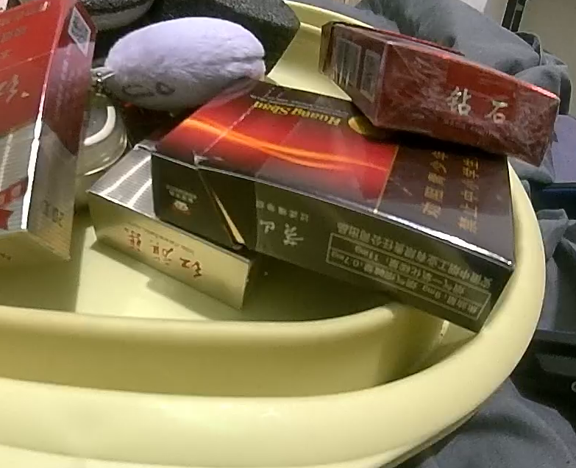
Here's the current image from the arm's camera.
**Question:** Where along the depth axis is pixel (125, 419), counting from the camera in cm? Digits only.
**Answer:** 6.7

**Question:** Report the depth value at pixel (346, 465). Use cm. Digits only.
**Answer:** 7.5

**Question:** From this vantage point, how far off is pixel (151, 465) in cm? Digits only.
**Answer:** 6.5

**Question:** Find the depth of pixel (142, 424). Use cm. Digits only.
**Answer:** 6.7

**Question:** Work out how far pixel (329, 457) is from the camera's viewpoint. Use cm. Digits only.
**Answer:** 7.5

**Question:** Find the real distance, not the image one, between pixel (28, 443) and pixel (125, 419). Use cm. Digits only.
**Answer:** 1.9

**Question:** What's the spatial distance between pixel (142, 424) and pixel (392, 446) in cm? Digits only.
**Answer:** 4.8

